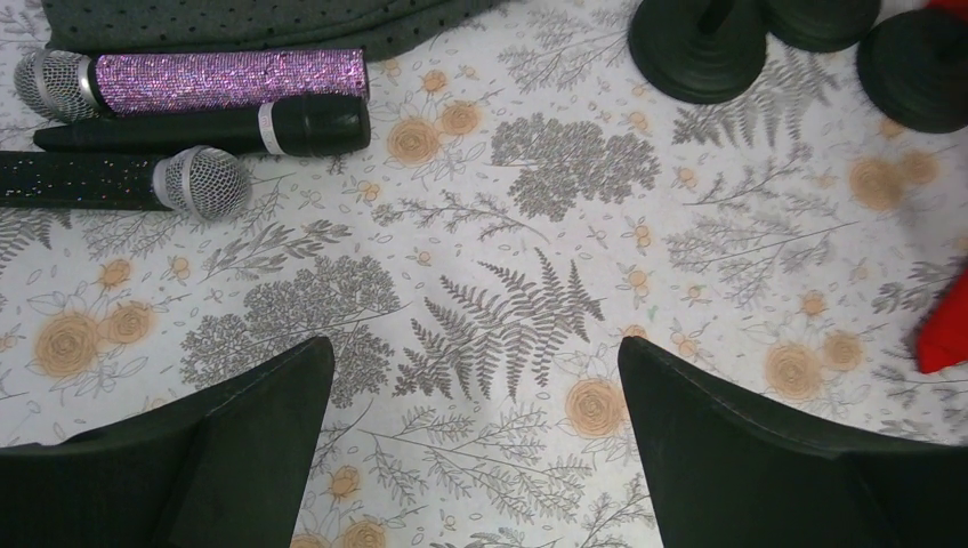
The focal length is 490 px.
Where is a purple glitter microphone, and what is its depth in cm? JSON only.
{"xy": [75, 88], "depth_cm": 33.3}
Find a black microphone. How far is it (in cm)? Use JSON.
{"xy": [307, 125], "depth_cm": 33.5}
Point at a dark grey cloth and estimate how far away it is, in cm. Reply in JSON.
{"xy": [95, 25], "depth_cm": 35.3}
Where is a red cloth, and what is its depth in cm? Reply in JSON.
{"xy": [942, 339], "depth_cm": 34.6}
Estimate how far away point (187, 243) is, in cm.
35.3
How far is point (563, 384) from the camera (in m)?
0.341
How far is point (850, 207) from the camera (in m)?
0.381
